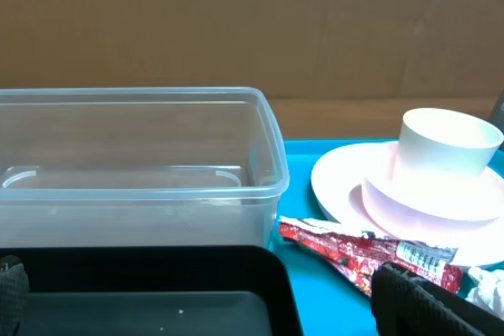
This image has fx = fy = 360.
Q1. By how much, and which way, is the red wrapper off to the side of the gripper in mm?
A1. 122 millimetres to the right

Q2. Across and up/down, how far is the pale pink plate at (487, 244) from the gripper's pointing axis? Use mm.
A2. 230 millimetres to the right and 122 millimetres down

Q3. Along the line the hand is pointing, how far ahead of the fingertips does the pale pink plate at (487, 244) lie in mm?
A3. ~153 millimetres

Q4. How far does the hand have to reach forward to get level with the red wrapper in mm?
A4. ~147 millimetres

